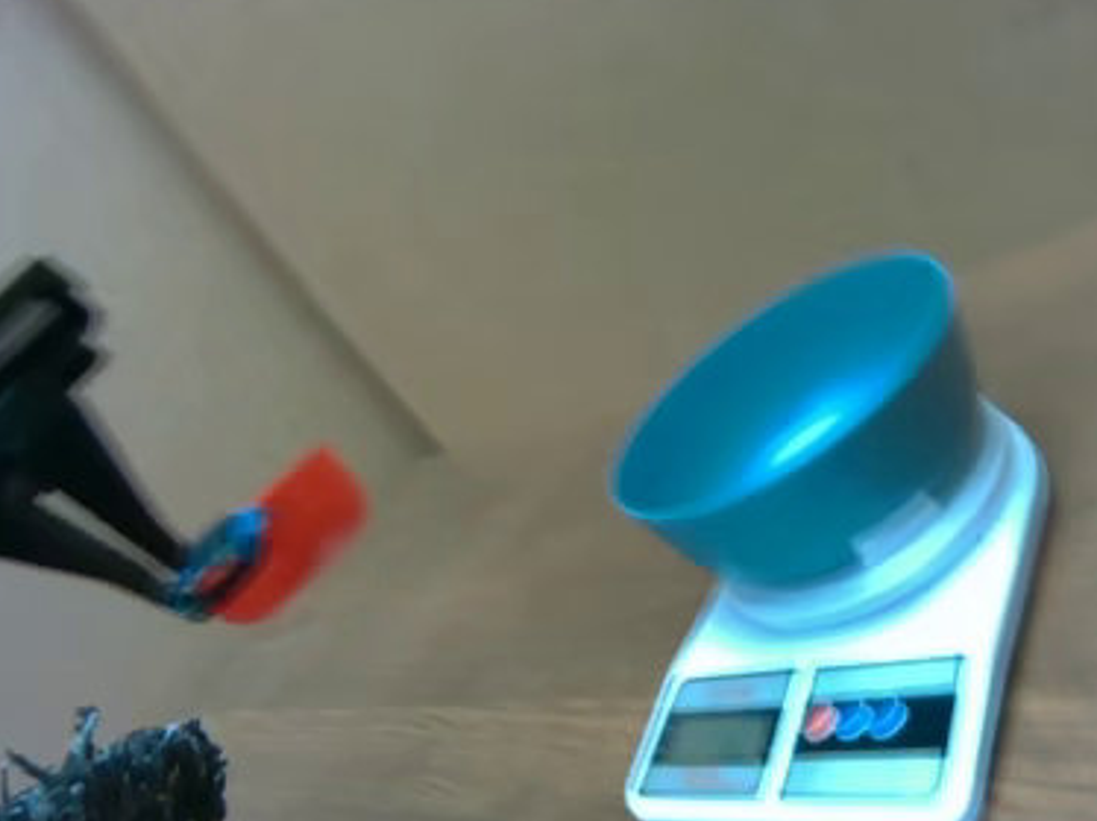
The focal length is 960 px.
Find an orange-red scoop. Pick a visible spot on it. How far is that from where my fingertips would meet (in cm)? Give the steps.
Where the fingertips would meet: at (684, 782), depth ~ 9.5 cm
Orange-red scoop: at (315, 499), depth ~ 29.9 cm
Ahead = object depth - fingertip depth = 29.9 - 9.5 = 20.4 cm
Right of the fingertips ~ -11.6 cm
Down from the fingertips ~ -1.4 cm
Total distance = sqrt(ahead**2 + right**2 + down**2) = sqrt(20.4**2 + (-11.6)**2 + (-1.4)**2) = 23.5 cm
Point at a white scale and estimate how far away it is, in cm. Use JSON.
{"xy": [834, 687], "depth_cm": 35.9}
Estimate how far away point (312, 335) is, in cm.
109.7
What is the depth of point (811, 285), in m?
0.462
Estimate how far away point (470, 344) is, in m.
0.966
